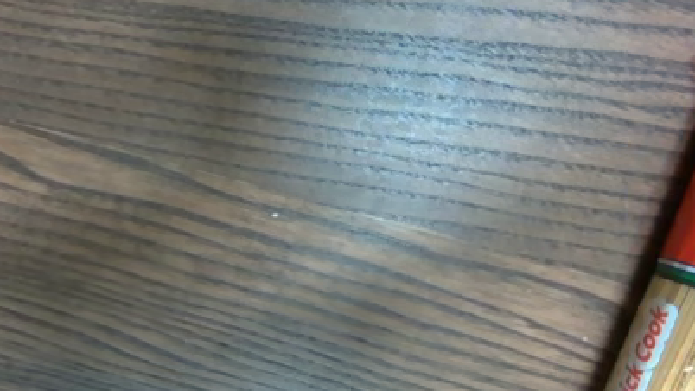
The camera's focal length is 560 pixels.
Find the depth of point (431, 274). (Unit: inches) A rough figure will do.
7 in
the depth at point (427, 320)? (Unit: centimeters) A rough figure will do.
18 cm
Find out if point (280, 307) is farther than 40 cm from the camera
No
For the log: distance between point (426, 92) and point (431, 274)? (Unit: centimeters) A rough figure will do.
6 cm
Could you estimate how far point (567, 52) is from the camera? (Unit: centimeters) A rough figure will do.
18 cm
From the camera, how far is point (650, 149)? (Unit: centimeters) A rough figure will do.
18 cm
